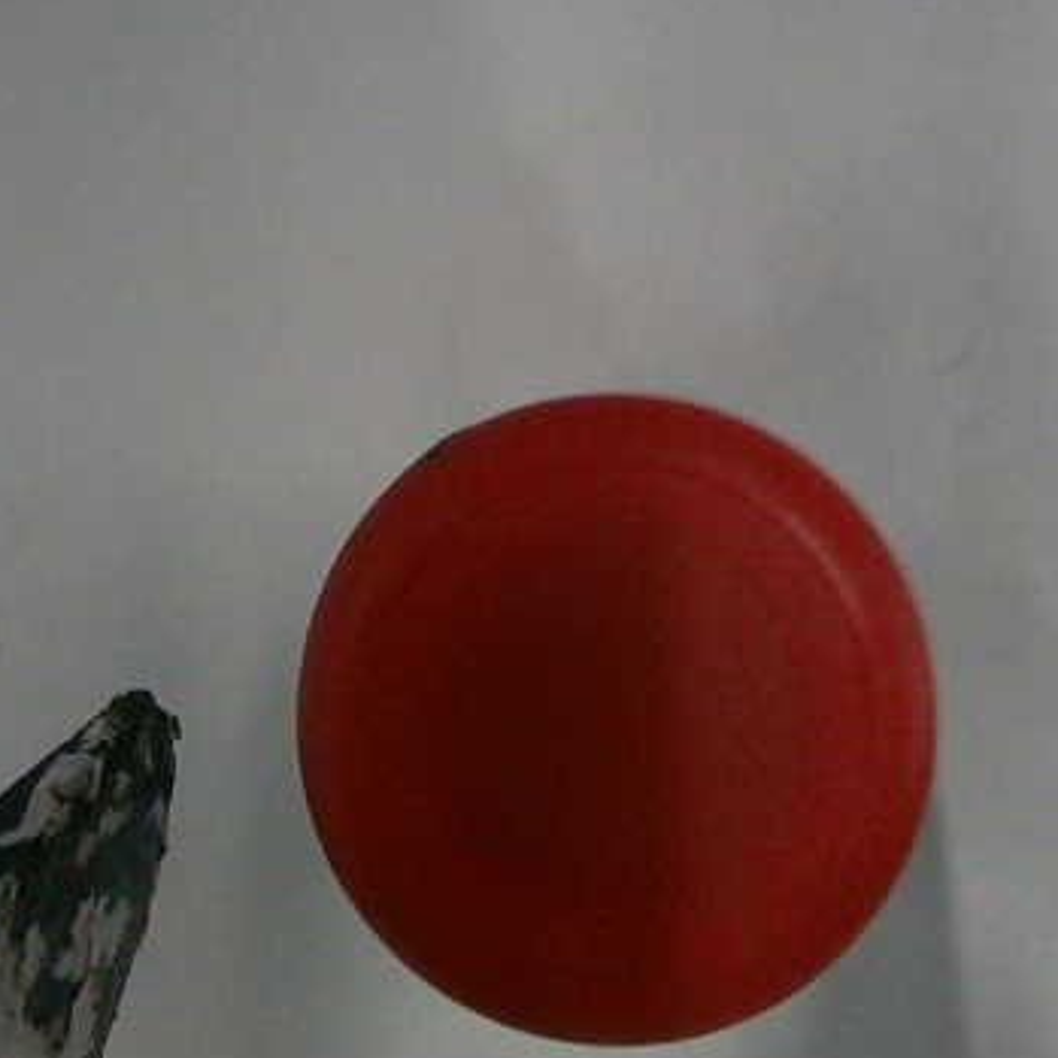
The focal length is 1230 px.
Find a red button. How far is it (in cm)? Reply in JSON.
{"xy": [619, 674], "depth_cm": 7.8}
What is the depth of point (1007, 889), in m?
0.137
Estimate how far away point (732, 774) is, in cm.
7.9
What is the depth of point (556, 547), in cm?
7.3
